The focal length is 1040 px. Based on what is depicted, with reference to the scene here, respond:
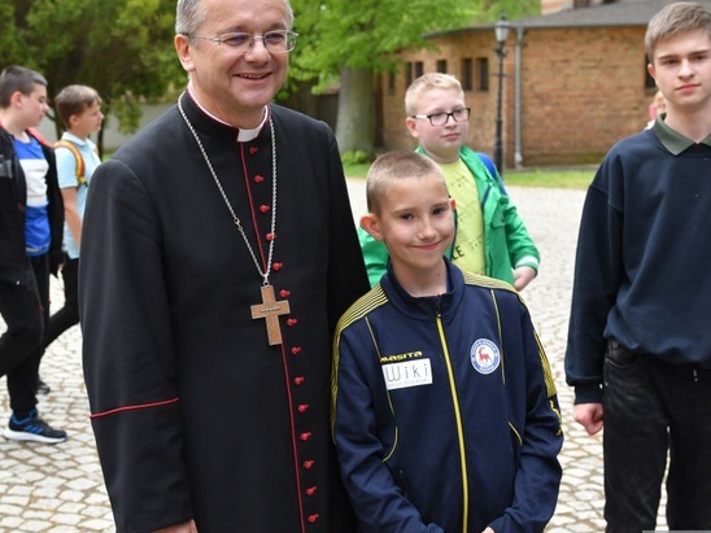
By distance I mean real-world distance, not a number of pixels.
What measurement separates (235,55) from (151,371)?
805 mm

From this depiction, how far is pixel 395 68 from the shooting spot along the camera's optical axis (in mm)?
35054

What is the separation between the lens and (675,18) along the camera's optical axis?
11.1 feet

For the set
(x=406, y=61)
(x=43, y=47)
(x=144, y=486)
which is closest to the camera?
(x=144, y=486)

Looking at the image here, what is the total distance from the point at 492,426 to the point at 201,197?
39.3 inches

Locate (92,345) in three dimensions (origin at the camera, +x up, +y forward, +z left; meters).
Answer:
(-0.20, 2.55, 0.65)

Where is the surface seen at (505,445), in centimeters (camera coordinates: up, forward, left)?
(-49, 287, -41)

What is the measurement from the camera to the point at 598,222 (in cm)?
351

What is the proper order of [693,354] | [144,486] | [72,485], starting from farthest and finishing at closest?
[72,485] > [693,354] > [144,486]

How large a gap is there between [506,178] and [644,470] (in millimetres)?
24656

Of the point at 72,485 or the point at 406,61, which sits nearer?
the point at 72,485

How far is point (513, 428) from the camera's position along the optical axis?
290cm

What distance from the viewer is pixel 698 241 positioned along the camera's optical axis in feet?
11.0

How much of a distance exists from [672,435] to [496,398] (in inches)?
39.0

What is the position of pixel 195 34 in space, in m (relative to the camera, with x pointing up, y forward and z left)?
(0.58, 2.60, 0.40)

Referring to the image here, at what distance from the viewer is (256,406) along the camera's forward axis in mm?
2698

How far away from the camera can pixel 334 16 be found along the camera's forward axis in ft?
106

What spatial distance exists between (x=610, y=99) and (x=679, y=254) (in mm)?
29171

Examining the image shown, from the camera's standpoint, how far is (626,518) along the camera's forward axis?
11.6 ft

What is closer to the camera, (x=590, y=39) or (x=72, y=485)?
(x=72, y=485)

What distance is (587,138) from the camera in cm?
3163

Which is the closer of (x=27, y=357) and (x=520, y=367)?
(x=520, y=367)

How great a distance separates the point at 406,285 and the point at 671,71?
1183 millimetres
